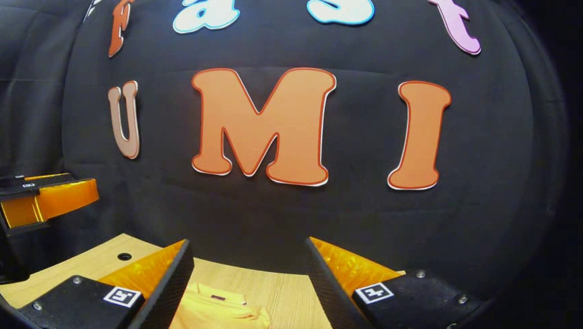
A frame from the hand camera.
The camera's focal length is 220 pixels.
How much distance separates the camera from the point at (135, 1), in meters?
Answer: That's 0.441 meters.
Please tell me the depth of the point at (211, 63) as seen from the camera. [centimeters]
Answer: Estimated at 49.0 centimeters.
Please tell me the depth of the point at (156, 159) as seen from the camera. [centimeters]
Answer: 56.6 centimeters.
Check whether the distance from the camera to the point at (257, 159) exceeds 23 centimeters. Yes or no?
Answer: yes
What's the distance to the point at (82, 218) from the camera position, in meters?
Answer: Depth: 0.599 meters.
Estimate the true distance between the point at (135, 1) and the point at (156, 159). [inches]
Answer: Around 29.4 inches.
